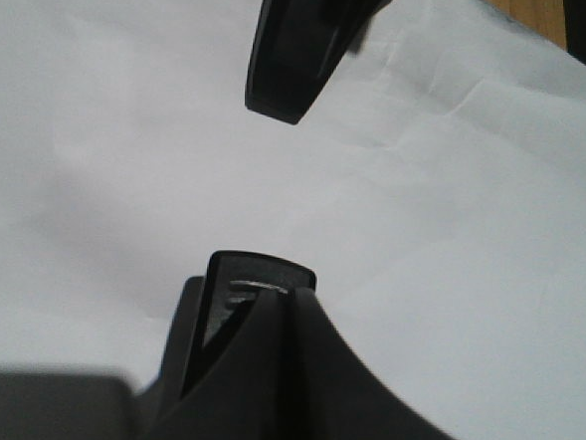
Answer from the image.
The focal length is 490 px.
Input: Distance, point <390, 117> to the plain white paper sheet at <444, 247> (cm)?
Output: It's about 6.5 centimetres.
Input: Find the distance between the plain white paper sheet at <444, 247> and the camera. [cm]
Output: It's 21.4 centimetres away.
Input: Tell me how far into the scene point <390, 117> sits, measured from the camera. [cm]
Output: It's roughly 23.3 centimetres from the lens.
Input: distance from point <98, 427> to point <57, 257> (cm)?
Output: I get 5.7 centimetres.
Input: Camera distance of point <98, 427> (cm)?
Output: Depth: 15.7 centimetres.
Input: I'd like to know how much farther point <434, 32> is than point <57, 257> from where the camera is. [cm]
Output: My estimate is 9.3 centimetres.
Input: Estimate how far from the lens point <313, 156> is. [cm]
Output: Roughly 21.3 centimetres.
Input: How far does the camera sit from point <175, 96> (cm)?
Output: Its depth is about 20.5 centimetres.
